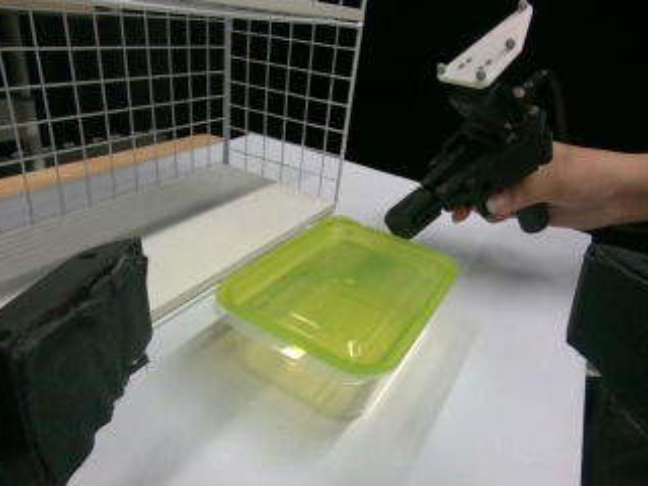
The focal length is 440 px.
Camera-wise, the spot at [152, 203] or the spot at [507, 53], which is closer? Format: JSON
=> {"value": "spot at [507, 53]"}
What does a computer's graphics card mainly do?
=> It processes and produces the images that are shown on the screen.
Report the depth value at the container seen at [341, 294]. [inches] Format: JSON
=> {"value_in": 12.6}
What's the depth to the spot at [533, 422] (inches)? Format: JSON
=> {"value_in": 10.2}
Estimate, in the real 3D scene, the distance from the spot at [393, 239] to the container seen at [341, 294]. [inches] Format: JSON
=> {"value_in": 2.3}
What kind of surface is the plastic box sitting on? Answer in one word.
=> Table
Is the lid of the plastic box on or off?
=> On, covering the box
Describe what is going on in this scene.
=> A clear plastic box with a green lid sits on a white surface beside a white wire-grid rack. A hand on the right holds a black gripper-like device with a white plate on top, pointing it toward the box. Dark gripper jaws show at the left and right edges, and the background is mostly black.
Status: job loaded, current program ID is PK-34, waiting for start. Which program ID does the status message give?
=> The program ID given is PK-34.
